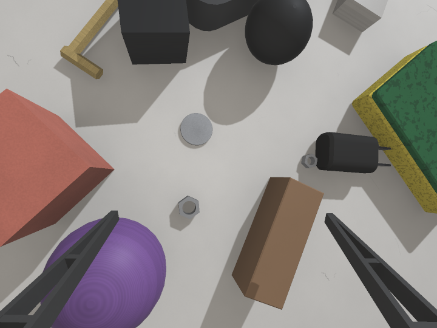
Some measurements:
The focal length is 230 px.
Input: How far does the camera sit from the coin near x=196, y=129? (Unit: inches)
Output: I'd estimate 6.2 in.
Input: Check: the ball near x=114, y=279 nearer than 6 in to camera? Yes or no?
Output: Yes
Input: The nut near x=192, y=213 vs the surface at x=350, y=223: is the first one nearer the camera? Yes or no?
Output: Yes
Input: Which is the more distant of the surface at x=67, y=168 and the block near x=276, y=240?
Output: The block near x=276, y=240 is further.
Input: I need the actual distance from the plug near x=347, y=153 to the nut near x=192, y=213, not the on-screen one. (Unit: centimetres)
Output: About 11.4 cm apart.
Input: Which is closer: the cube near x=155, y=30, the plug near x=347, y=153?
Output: The cube is in front.
